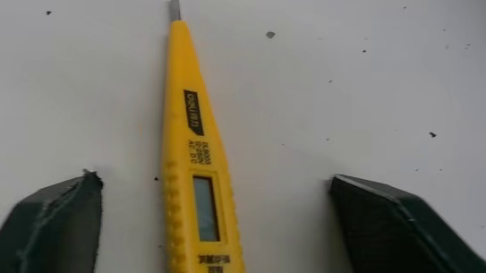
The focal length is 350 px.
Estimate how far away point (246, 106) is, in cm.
11.2
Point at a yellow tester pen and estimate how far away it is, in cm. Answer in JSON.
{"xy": [195, 226], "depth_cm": 8.7}
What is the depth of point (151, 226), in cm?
9.5
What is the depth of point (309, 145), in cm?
10.9
